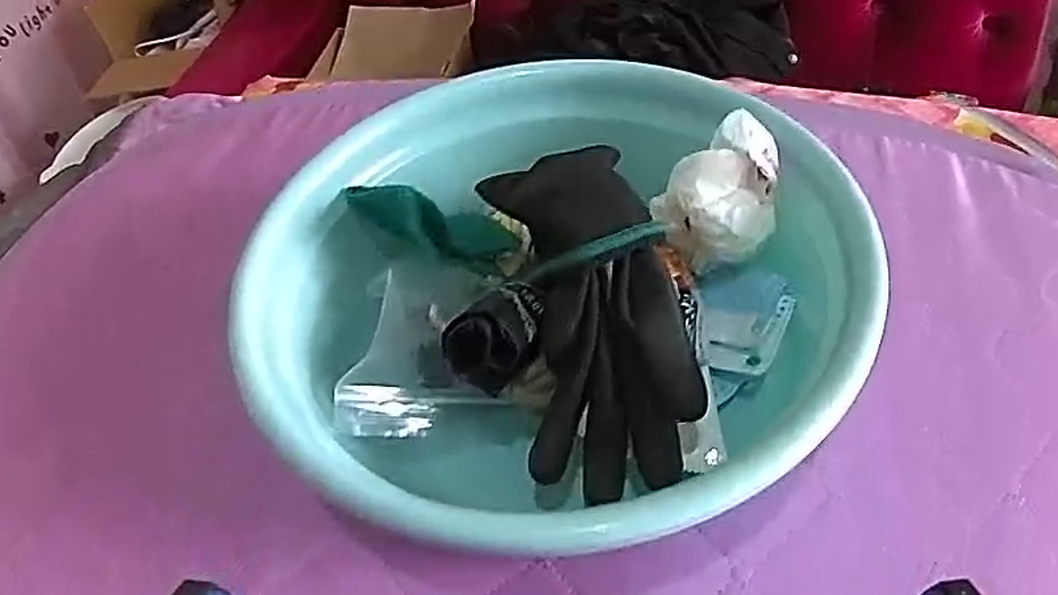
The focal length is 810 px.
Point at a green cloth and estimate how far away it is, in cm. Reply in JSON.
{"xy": [475, 240], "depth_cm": 38.0}
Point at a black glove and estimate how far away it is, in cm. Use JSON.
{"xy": [613, 340], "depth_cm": 32.2}
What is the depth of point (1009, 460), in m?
0.342
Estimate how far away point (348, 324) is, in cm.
38.4
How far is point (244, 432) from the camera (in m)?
0.388
